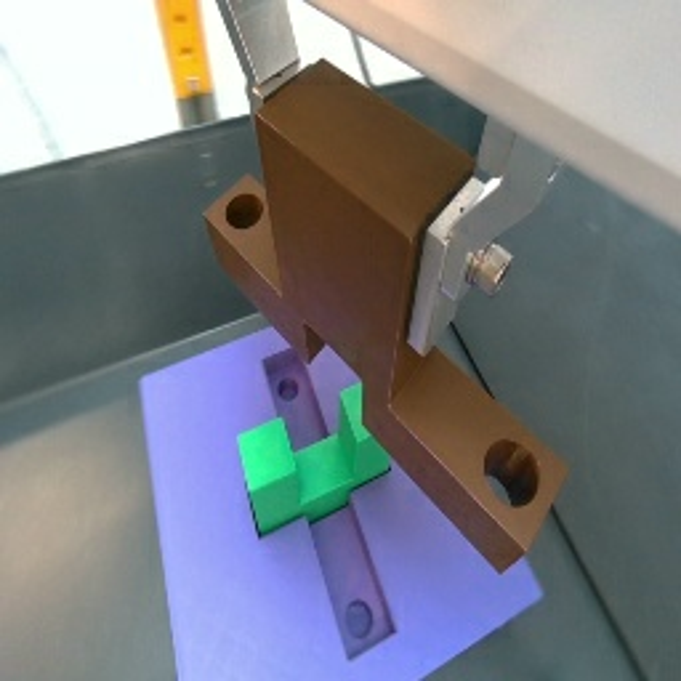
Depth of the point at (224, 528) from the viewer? 28.8 cm.
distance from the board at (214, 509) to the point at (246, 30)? 24.1 cm.
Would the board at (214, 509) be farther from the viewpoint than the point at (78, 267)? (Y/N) N.
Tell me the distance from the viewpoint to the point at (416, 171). 11.1 cm.
